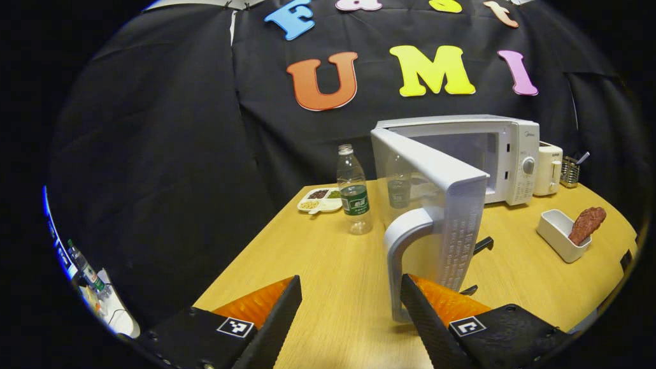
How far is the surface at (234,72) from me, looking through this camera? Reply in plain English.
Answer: Along the camera's viewing axis, the surface at (234,72) is 76.8 centimeters out.
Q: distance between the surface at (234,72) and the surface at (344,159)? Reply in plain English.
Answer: The surface at (344,159) lies at a distance from the surface at (234,72) of about 82.9 centimeters.
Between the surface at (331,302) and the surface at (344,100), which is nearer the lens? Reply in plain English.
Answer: Weighing the surface at (344,100) against the surface at (331,302) for camera distance, the nearer is the surface at (331,302).
